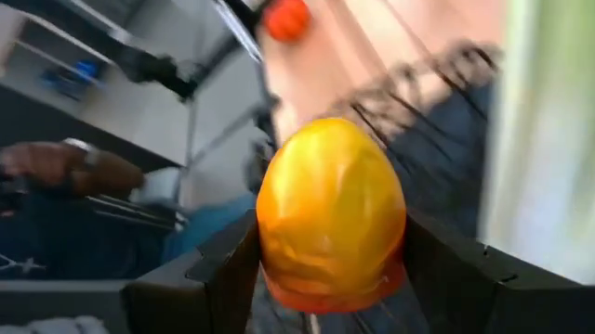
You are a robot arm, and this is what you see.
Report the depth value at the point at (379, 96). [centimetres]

Approximately 35.3 centimetres.

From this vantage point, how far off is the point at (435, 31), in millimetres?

Approximately 335 millimetres.

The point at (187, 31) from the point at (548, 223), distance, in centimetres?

Approximately 441.8 centimetres.

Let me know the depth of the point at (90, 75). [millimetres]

Approximately 4935 millimetres.

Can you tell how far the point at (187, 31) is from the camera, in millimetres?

Approximately 3855 millimetres.

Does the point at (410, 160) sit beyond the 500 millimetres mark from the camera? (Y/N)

N.

